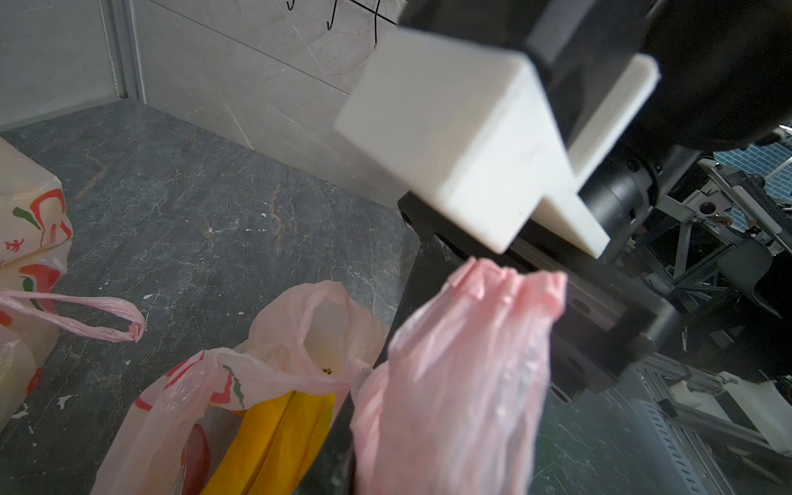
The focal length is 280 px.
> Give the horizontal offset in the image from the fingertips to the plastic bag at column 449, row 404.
right by 12 mm
